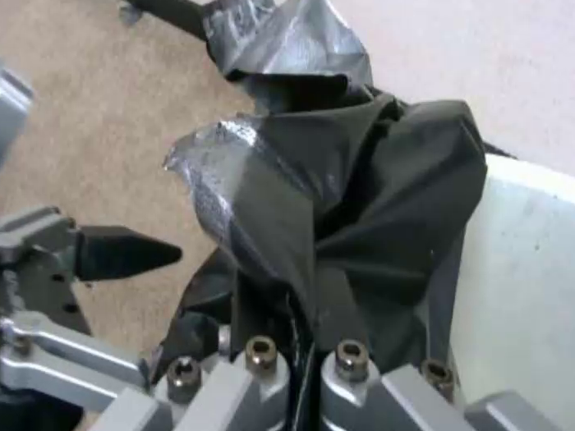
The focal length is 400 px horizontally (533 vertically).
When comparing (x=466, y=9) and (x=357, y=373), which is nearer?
(x=357, y=373)

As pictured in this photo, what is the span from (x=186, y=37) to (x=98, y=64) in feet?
0.573

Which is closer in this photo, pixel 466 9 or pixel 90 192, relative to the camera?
pixel 466 9

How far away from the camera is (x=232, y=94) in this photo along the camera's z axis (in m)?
0.673

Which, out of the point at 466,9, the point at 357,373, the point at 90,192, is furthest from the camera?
the point at 90,192

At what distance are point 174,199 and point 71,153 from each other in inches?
8.48

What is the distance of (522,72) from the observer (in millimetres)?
441

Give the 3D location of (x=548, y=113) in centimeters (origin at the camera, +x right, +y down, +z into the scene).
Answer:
(27.8, -8.1, 44.8)

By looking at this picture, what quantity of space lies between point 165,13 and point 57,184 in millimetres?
337

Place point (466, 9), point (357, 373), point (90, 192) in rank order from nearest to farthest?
point (357, 373) → point (466, 9) → point (90, 192)

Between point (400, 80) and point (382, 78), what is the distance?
0.088ft

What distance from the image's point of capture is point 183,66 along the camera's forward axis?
2.363 feet

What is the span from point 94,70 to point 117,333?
439 mm

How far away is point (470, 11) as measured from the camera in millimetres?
439

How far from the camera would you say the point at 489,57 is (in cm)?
45.3

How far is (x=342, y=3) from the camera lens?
1.733ft

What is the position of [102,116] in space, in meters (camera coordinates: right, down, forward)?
(-0.324, -0.129, 0.675)

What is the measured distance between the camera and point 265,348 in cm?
10.1

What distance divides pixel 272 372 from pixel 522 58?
0.444 meters

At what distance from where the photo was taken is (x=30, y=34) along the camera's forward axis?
81.7 cm

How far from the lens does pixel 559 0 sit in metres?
0.387

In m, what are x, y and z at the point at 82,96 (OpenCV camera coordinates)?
(-0.377, -0.164, 0.707)
